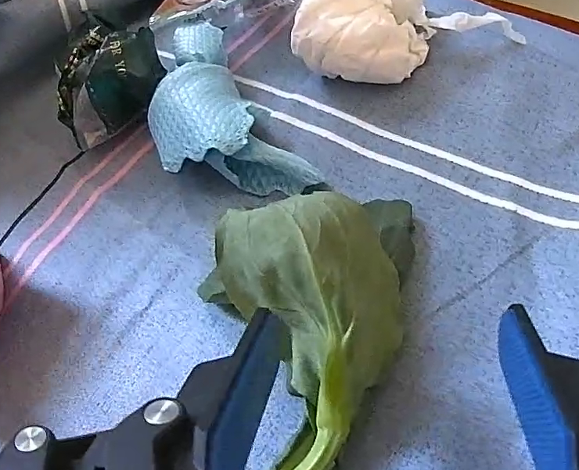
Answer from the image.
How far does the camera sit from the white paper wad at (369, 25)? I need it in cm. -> 19.7
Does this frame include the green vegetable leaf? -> Yes.
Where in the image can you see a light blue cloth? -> (213, 119)
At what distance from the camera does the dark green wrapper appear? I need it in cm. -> 20.1
